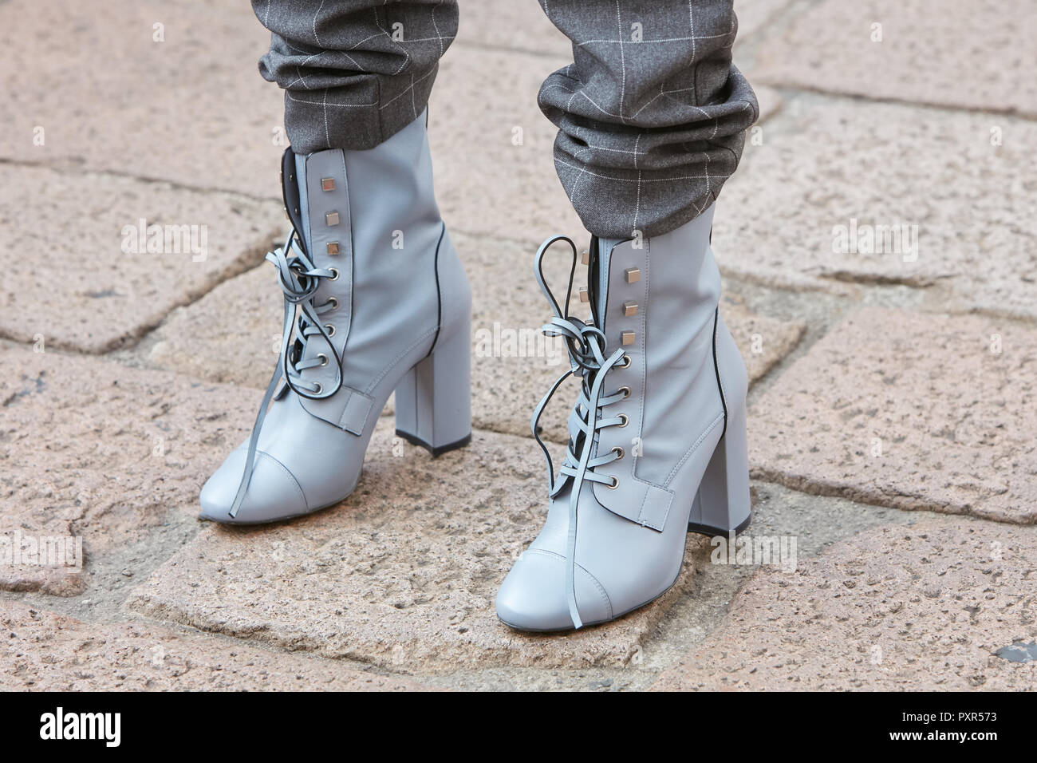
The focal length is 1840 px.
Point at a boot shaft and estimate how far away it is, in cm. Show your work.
Location: (373, 254)
Edge pixels: (369, 393), (372, 148)
Size in pixels = sqrt((372 - 369)^2 + (393 - 148)^2) = 245 px
True size: about 17.1 cm
Depth = focal length * true size / size in pixels = 1840 * 17.1 / 245 = 128.4 cm
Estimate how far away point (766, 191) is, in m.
1.808
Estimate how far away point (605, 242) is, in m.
1.153
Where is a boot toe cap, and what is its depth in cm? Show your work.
Location: (549, 594)
Edge pixels: (500, 590), (610, 603)
Size in pixels = sqrt((610 - 500)^2 + (603 - 590)^2) = 111 px
True size: about 7.0 cm
Depth = focal length * true size / size in pixels = 1840 * 7.0 / 111 = 116.0 cm
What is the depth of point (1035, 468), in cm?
133.5
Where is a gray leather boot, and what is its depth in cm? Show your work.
Location: (636, 434)
Edge pixels: (590, 624), (711, 207)
Size in pixels = sqrt((711 - 590)^2 + (624 - 207)^2) = 434 px
True size: about 28.0 cm
Depth = focal length * true size / size in pixels = 1840 * 28.0 / 434 = 118.7 cm
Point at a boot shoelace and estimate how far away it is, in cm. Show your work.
Location: (581, 413)
Edge pixels: (569, 239), (581, 625)
Size in pixels = sqrt((581 - 569)^2 + (625 - 239)^2) = 386 px
True size: about 24.9 cm
Depth = focal length * true size / size in pixels = 1840 * 24.9 / 386 = 118.7 cm
